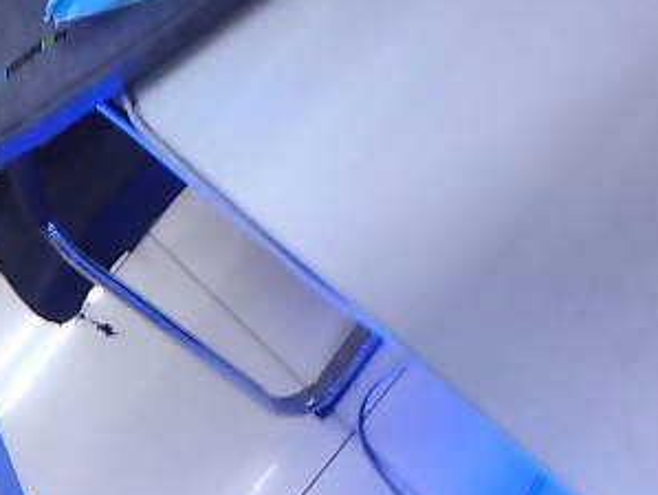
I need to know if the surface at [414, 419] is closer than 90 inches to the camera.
yep

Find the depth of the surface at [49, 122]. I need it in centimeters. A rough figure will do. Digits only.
51

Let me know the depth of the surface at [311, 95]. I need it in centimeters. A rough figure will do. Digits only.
44

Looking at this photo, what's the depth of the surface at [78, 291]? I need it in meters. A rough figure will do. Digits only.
1.06

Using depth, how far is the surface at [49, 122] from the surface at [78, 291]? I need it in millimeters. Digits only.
580

